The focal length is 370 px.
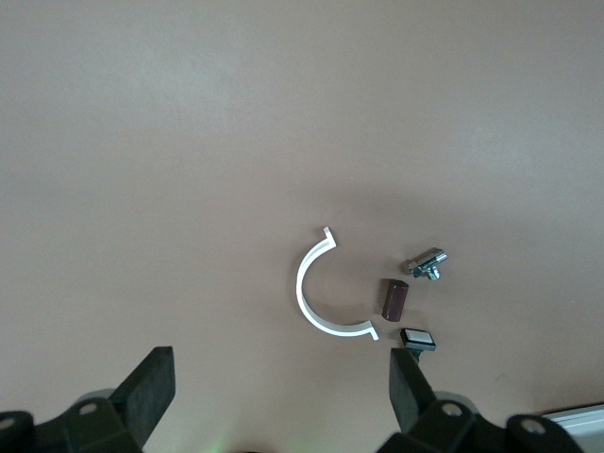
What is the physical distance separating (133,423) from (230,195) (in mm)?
443

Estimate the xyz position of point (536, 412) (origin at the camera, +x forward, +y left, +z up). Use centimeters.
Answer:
(65.5, -41.8, -33.0)

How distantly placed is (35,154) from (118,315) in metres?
0.270

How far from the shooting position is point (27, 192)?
0.535m

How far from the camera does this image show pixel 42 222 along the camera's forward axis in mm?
547

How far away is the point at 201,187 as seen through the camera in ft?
1.772

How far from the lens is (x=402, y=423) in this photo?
0.132 meters

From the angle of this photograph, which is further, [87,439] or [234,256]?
[234,256]

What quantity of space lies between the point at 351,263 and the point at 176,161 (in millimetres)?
305

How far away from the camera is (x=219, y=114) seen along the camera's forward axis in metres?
0.515

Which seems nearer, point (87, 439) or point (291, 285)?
point (87, 439)

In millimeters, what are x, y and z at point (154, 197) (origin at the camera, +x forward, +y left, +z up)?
(542, 224, 49)

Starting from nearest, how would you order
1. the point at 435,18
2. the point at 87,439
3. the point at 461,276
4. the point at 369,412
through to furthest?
1. the point at 87,439
2. the point at 435,18
3. the point at 461,276
4. the point at 369,412

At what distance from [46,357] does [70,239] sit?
0.215 m

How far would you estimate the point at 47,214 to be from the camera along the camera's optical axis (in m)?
0.545

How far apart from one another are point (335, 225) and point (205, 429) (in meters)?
0.435

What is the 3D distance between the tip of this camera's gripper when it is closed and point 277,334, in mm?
453

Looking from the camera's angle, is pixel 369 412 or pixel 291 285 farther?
pixel 369 412

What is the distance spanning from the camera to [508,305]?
60.0 cm

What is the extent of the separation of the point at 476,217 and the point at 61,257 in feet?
2.110

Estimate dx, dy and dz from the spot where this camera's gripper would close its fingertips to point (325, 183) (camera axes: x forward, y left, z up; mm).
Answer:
(379, -40, 132)

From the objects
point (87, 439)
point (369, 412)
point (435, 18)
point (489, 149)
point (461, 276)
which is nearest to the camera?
point (87, 439)

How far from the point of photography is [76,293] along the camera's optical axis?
577 mm

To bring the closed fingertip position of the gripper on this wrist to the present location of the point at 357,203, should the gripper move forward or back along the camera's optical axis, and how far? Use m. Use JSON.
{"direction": "forward", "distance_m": 0.387}

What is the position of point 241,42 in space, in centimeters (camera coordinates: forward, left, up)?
(49.2, 8.6, 25.4)

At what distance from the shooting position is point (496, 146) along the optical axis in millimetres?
535

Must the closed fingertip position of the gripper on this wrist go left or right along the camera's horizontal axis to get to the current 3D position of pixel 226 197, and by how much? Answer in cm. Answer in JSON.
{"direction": "left", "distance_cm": 10.7}
